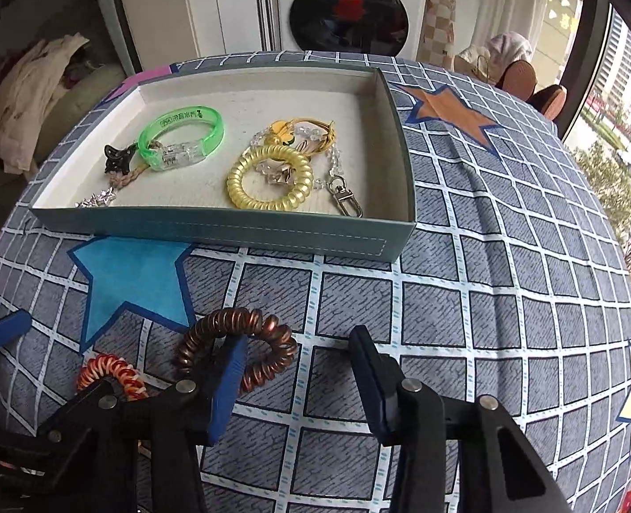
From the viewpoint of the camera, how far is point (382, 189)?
17.5 cm

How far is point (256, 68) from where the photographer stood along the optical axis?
23.5 centimetres

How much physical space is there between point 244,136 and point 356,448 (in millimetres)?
226

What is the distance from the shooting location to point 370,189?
176 millimetres

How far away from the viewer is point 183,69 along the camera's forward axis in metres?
0.324

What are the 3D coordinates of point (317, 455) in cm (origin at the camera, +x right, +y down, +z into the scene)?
(0.3, 8.8, 9.8)

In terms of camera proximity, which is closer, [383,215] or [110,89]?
[383,215]

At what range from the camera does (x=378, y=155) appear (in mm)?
195

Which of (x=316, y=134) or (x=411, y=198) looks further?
(x=316, y=134)

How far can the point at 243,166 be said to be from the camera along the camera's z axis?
0.170 metres

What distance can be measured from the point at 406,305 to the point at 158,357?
132mm

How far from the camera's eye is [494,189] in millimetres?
188

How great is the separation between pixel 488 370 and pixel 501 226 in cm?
10.3

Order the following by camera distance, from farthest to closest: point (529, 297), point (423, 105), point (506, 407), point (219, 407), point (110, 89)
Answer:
point (110, 89), point (423, 105), point (529, 297), point (506, 407), point (219, 407)

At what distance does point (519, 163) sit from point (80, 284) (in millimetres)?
401

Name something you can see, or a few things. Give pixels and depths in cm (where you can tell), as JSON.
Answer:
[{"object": "orange coil hair tie", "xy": [114, 373]}, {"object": "brown coil hair tie", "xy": [255, 344]}, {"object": "grey-blue tray", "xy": [260, 229], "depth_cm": 13.2}, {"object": "green bangle", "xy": [180, 140]}, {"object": "yellow coil", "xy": [269, 180], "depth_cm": 17.4}]

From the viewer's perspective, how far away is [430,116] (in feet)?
0.771

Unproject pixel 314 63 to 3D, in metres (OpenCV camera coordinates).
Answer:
(0.003, -0.200, 0.230)
